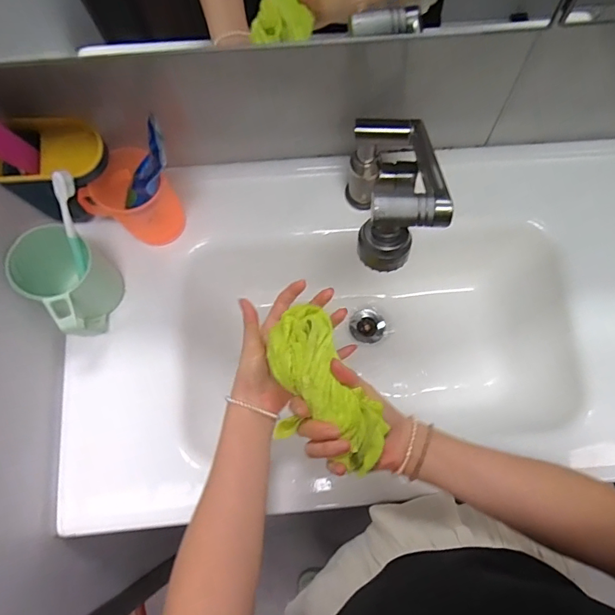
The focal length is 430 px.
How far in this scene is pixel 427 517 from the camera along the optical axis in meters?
0.445

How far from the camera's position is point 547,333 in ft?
1.851

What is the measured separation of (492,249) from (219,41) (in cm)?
45.7

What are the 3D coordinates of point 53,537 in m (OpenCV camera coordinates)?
(-0.293, 0.269, 0.507)

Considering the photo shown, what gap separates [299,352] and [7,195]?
0.386 metres

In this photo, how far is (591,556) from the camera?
311 millimetres

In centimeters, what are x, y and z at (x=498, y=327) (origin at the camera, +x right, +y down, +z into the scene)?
(28.4, 3.0, 61.3)

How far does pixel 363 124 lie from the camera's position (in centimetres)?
47.6

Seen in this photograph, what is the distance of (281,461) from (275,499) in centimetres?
4.3

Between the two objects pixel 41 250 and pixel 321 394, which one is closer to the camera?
pixel 321 394

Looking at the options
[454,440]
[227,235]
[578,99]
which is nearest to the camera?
[454,440]

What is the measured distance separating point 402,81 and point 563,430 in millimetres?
515

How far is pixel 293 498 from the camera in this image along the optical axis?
49.3 centimetres

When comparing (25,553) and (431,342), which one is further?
(431,342)

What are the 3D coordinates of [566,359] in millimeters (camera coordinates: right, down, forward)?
(348, 71, 545)

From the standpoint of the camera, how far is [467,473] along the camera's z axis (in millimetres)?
376

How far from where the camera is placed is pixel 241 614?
0.322m

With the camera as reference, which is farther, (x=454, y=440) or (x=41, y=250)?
(x=41, y=250)

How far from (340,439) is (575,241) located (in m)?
0.513

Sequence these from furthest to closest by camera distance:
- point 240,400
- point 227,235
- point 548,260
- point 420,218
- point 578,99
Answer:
point 578,99
point 227,235
point 548,260
point 240,400
point 420,218

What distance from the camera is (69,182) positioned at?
1.579 ft

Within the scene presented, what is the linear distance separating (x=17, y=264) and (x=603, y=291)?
0.764 metres

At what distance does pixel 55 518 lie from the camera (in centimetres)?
51.1
